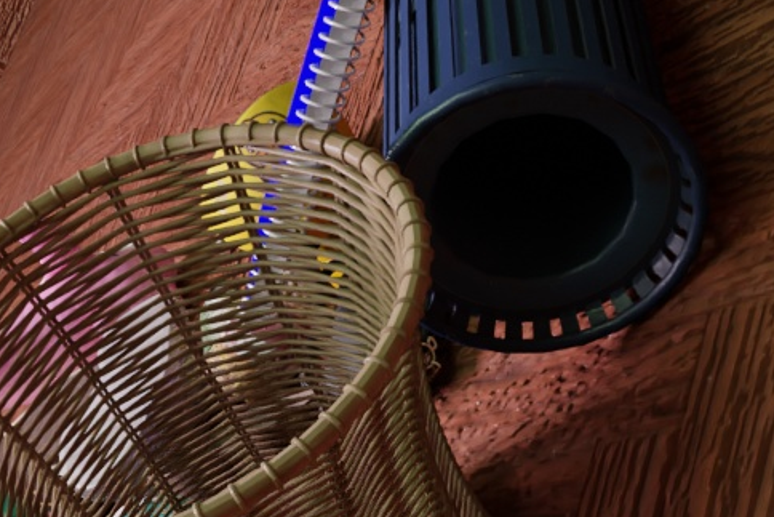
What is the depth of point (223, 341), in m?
1.022
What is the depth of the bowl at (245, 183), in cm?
98.1
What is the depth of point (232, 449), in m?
0.863
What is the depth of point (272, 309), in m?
0.913
